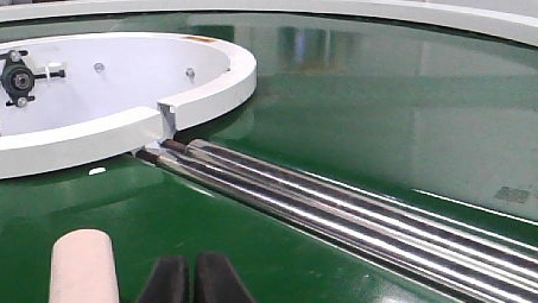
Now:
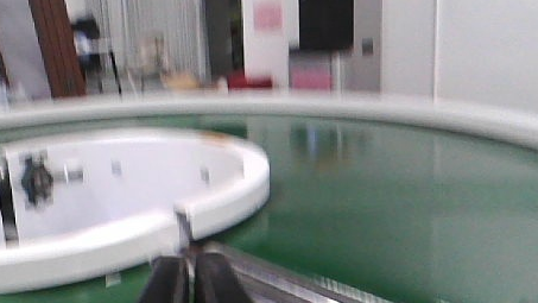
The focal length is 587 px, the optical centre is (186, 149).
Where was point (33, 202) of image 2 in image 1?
[14, 98]
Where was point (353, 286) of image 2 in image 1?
[336, 174]
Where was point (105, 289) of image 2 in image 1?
[87, 176]
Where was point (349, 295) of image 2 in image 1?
[332, 182]
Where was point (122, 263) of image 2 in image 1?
[105, 154]
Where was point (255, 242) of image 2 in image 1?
[240, 133]
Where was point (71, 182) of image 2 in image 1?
[53, 79]
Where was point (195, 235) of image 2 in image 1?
[179, 127]
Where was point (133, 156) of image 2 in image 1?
[116, 53]
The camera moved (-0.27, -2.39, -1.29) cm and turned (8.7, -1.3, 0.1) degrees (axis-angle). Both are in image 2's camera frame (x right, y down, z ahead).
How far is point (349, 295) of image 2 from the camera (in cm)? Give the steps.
Match in image 1: (332, 182)
Lens distortion: small
Without the rotation = (332, 182) rotated by (-8.7, 1.3, -0.1) degrees = (350, 273)
Shift in y = 273 - 295 = -22 px
Pixels from centre = 273 - 149 = 124 px
Depth = (focal length · move down - pixels from centre · move ahead) / shift = (587 · (-2.39) - 124 · (-1.29)) / (-22) = (-1402.93 - (-159.96)) / (-22) = -1242.97 / (-22) = 56.5 cm
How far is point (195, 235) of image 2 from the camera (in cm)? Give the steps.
Match in image 1: (179, 127)
Lens distortion: small
Without the rotation = (179, 127) rotated by (-8.7, 1.3, -0.1) degrees = (192, 216)
Shift in y = 216 - 235 = -19 px
Pixels from centre = 216 - 149 = 67 px
Depth = (focal length · move down - pixels from centre · move ahead) / shift = (587 · (-2.39) - 67 · (-1.29)) / (-19) = (-1402.93 - (-86.43)) / (-19) = -1316.5 / (-19) = 69.3 cm
